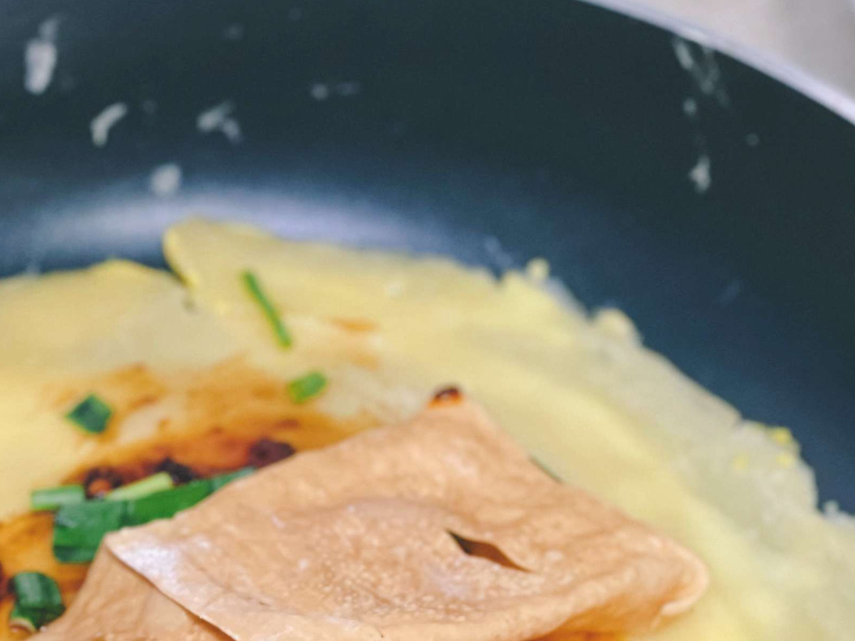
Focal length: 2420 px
Depth to the crispy fried dough sheet at (408,575), please.
Options: 3.7 cm | 8.0 cm | 16.9 cm | 36.1 cm
36.1 cm
Depth reading at the surface at (788,228)?
Options: 71.9 cm | 41.0 cm | 23.4 cm
41.0 cm
Please report the distance between the lens and the surface at (842,400).
Options: 21.3 cm | 78.2 cm | 11.1 cm | 40.8 cm
40.8 cm
The crispy fried dough sheet at (408,575) and the surface at (788,228): distance?
Options: 18.8 cm | 10.0 cm
10.0 cm
Depth estimate for the surface at (493,583), please.
Options: 75.4 cm | 36.3 cm
36.3 cm
